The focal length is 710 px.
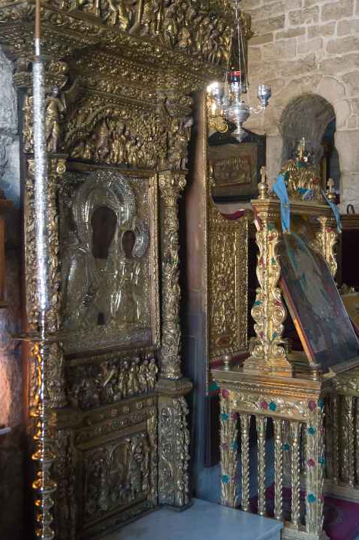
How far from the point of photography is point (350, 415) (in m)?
4.38

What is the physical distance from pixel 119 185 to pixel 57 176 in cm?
60

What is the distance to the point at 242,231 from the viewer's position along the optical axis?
4.46m

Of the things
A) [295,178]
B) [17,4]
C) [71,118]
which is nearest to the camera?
[17,4]

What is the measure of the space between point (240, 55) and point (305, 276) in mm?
1465

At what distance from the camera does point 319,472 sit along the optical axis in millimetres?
3494

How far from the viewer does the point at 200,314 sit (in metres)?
3.99

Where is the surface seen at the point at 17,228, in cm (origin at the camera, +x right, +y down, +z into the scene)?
(-69, -18, 305)

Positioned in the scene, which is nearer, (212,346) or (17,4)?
(17,4)

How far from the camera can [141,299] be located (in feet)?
12.2

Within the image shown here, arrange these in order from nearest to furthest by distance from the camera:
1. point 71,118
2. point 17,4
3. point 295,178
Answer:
point 17,4 → point 71,118 → point 295,178

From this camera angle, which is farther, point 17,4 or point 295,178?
point 295,178

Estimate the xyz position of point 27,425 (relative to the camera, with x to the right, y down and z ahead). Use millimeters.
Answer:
(-650, 666, 3058)

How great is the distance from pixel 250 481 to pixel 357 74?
4.74 m

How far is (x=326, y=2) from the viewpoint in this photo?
7.61 m

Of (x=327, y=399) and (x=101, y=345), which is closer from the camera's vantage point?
(x=101, y=345)

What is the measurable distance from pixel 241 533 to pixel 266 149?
5.35 m

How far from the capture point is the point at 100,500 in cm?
343

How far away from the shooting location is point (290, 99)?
309 inches

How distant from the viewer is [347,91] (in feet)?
24.3

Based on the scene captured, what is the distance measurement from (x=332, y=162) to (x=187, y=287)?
27.4ft

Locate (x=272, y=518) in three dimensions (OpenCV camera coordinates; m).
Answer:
(0.48, 1.27, 3.68)

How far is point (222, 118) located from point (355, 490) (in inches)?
136
